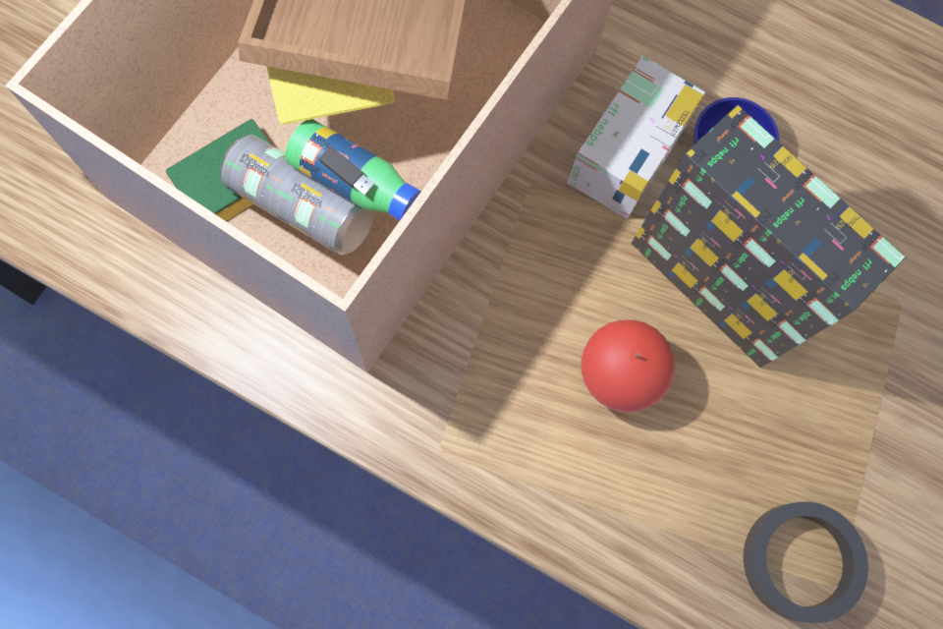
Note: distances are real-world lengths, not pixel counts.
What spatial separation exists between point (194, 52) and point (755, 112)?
532 mm

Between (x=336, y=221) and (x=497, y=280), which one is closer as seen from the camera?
(x=336, y=221)

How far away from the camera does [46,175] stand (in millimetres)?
908

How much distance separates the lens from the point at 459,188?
75.8cm

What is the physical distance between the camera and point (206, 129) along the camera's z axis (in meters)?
0.92

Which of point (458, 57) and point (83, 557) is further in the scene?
point (83, 557)

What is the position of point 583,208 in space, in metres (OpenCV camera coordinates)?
(0.108, -0.101, 0.917)

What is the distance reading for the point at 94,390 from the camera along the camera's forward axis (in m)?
1.46

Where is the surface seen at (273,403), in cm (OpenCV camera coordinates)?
(-17.8, 8.0, 86.0)

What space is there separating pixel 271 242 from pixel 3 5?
0.37 meters

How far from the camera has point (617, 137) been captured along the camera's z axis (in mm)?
861

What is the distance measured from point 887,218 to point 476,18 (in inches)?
17.67

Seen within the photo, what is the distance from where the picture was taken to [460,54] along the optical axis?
0.95m

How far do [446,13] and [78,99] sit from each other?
0.30m

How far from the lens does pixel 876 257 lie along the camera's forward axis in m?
0.69

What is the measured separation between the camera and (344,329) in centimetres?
73.0
